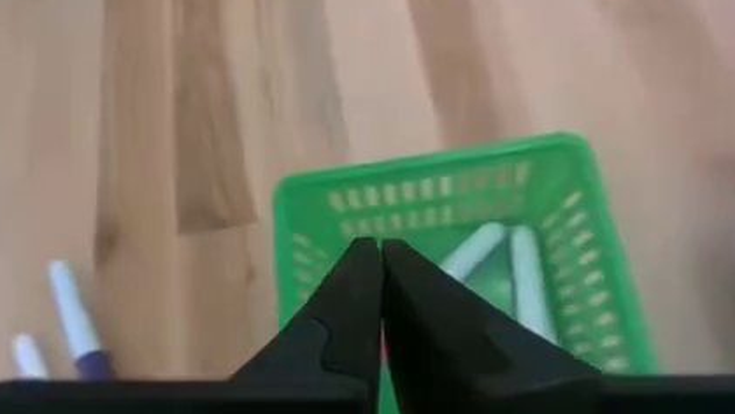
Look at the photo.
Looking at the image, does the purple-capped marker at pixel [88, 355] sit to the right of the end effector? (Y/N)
N
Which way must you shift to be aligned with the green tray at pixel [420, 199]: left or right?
right
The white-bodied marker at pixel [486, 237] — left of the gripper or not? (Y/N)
N
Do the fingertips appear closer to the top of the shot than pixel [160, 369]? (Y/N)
Y.
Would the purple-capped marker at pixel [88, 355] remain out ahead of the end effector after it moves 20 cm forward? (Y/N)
N
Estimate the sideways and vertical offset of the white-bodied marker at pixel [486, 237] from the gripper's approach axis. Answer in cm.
It's 5.7 cm right and 5.7 cm down in the gripper's frame.
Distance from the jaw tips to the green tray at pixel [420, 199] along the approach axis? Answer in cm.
10.8 cm or so.
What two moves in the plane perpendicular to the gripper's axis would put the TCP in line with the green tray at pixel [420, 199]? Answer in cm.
Aligning the claw with the green tray at pixel [420, 199] in gripper coordinates takes 2.7 cm right and 3.7 cm down.
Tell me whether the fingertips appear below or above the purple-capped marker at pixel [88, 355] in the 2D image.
In the 2D image, the fingertips are above the purple-capped marker at pixel [88, 355].
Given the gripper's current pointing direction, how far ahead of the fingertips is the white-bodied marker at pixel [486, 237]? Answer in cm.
11.2 cm forward.
